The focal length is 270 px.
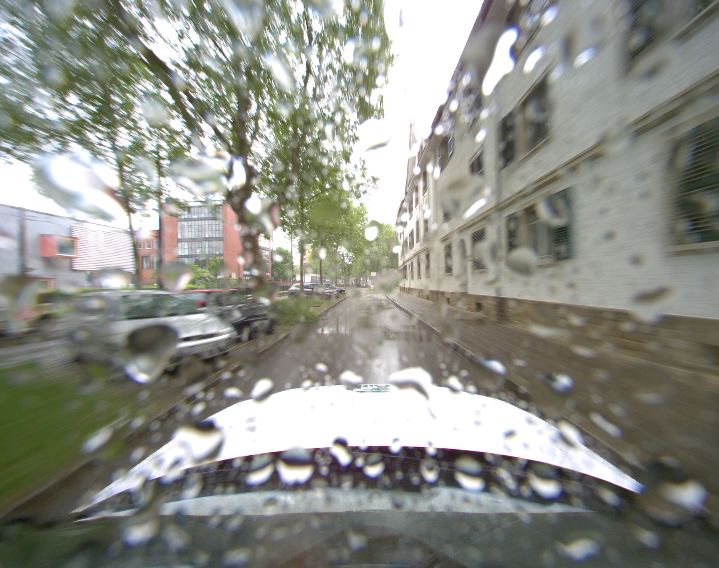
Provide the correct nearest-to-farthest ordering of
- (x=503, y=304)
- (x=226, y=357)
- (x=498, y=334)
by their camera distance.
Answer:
(x=226, y=357), (x=498, y=334), (x=503, y=304)

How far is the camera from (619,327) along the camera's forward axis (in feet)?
15.4

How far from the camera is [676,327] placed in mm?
3831

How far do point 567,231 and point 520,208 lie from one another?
2128 millimetres

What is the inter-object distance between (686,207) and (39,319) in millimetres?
16743

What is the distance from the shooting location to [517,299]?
7.94m

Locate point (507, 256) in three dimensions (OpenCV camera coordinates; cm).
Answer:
(446, -78, 841)

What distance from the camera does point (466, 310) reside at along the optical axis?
11971mm

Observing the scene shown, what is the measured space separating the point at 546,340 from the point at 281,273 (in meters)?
74.7

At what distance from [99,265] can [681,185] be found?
124 ft

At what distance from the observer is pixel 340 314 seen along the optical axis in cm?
1425

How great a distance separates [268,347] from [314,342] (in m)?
1.31

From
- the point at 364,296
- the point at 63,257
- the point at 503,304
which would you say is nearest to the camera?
the point at 503,304

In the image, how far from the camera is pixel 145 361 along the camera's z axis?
165 inches

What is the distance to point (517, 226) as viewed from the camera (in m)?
7.82

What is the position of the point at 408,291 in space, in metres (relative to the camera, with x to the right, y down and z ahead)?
(4.80, 0.97, 29.54)

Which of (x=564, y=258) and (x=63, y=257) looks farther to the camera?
(x=63, y=257)

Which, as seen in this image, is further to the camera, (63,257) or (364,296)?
(364,296)

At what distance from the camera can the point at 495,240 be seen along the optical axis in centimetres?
929

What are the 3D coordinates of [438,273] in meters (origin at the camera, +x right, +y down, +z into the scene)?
(4.59, -0.53, 16.73)

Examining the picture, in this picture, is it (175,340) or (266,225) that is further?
(266,225)

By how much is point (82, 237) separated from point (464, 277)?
3330 cm

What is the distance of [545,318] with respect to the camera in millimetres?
6663
